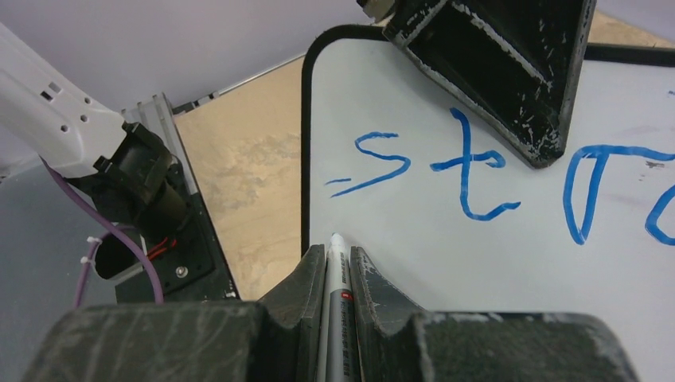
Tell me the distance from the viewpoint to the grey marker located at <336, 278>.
Around 0.114 m.
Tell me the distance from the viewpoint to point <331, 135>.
Around 0.174 m.
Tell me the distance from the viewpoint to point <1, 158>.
Around 0.558 m.
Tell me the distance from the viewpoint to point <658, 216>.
Around 0.139 m.
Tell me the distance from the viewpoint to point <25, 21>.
Around 0.468 m.
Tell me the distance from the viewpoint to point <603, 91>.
Around 0.130 m.
